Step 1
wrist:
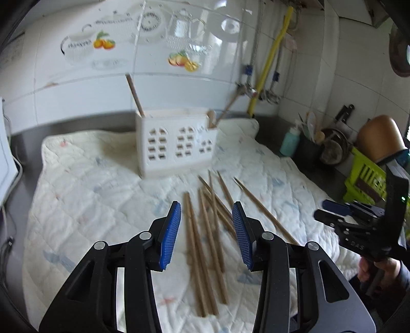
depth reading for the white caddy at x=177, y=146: 33.1 cm
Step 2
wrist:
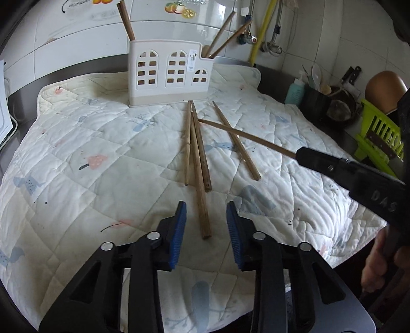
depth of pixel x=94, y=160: 16.0 cm
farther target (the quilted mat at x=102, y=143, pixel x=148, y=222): the quilted mat at x=102, y=143
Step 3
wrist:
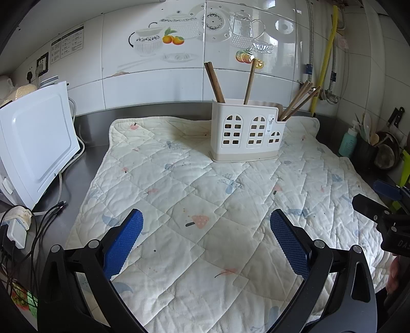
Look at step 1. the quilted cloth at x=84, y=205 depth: 23.1 cm
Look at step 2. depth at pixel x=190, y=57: 27.3 cm
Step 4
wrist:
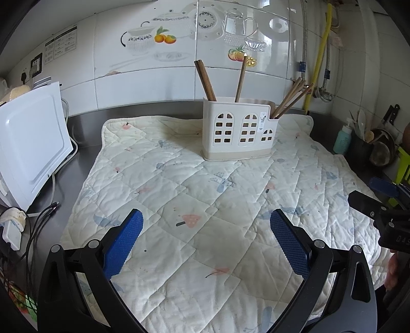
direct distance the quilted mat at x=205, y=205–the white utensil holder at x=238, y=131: 18.5 cm
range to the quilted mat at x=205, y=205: 25.9 cm
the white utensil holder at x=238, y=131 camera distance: 34.7 cm
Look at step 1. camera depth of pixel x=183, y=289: 15.9 cm
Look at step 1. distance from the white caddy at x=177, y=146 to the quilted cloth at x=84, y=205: 23.3 cm
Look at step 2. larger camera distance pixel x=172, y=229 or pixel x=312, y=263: pixel x=172, y=229
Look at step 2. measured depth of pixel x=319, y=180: 19.5 cm
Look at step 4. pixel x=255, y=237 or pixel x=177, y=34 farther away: pixel x=177, y=34
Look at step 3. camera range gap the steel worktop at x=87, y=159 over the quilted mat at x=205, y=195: 11.3 cm
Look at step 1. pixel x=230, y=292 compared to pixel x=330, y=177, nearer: pixel x=230, y=292
